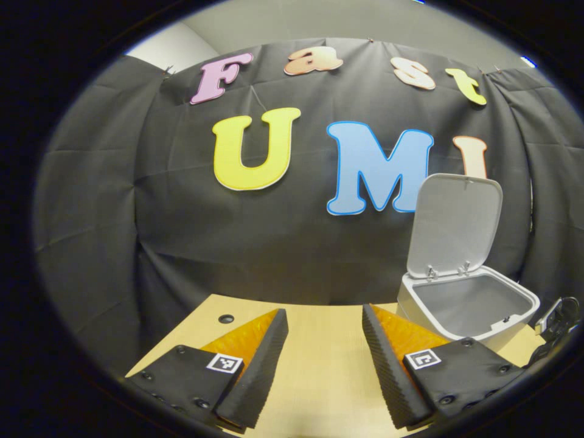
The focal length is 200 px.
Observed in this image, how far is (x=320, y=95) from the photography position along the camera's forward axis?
23.93 inches

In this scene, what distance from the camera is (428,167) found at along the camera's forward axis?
557 millimetres

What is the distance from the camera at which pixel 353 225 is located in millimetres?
621

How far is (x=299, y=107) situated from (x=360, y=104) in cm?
23.0

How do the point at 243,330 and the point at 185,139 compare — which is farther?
the point at 185,139

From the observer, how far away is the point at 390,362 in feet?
0.182

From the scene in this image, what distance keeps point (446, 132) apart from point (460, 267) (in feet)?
2.114

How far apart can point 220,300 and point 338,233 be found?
1.860 feet

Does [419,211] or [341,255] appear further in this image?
[341,255]

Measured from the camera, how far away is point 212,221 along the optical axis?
2.313ft

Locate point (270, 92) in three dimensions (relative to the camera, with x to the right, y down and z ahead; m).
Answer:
(-0.112, -0.590, 0.642)

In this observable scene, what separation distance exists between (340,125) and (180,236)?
2.628 feet

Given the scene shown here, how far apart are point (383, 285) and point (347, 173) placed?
477 mm

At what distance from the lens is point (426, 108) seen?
0.530 meters

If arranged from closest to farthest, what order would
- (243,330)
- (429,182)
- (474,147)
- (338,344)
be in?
(243,330)
(429,182)
(338,344)
(474,147)

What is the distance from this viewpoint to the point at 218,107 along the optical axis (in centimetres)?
68.3

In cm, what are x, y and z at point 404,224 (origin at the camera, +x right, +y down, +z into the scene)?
(38.5, 2.1, 59.1)

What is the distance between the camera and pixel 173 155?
2.380 ft

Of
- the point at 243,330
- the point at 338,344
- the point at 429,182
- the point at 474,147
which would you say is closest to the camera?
the point at 243,330

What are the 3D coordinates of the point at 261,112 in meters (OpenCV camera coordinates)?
(-0.133, -0.470, 0.651)

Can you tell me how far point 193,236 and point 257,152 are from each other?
45.0cm

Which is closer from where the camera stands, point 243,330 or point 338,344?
point 243,330

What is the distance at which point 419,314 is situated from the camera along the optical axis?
19.8cm
